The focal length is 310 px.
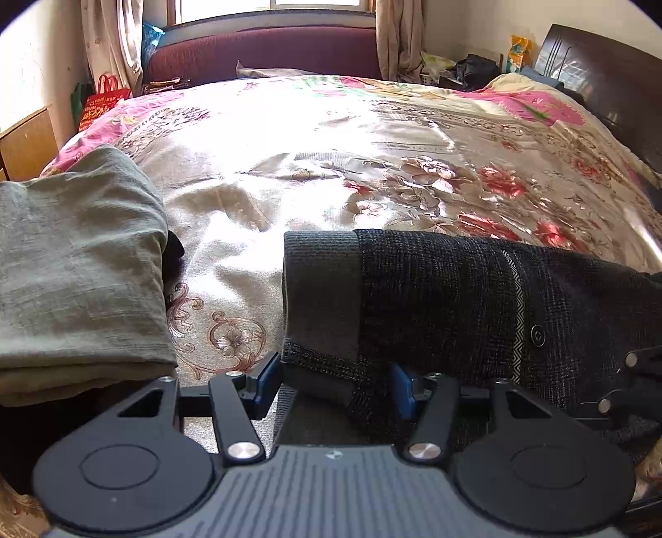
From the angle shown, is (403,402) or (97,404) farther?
(97,404)

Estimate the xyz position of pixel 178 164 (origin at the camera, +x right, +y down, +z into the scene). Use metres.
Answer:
(-0.202, -0.159, 0.344)

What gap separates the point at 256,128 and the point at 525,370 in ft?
1.65

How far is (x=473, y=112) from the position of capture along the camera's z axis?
2.418 feet

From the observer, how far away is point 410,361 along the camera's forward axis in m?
0.15

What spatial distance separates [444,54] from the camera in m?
1.71

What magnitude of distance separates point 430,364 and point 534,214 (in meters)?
0.33

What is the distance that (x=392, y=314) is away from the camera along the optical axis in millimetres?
156

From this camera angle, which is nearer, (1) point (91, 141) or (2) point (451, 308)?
(2) point (451, 308)

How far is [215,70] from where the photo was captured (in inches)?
60.08

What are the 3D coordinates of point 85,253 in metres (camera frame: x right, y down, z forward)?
(-0.162, -0.022, 0.152)

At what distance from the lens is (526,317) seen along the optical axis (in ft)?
0.54

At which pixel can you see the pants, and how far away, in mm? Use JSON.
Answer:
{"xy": [434, 297], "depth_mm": 159}

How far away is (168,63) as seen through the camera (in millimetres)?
1408

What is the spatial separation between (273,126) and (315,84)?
56.7cm

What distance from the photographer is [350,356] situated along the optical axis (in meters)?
0.15

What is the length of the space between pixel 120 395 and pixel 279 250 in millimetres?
164

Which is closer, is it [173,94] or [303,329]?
[303,329]
